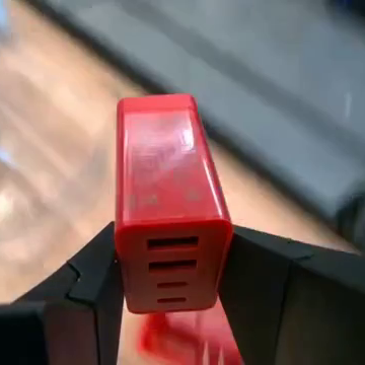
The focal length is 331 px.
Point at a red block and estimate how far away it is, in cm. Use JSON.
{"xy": [166, 171], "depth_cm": 8.6}
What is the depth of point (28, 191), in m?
0.350
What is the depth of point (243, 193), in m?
0.381
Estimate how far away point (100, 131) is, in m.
0.405
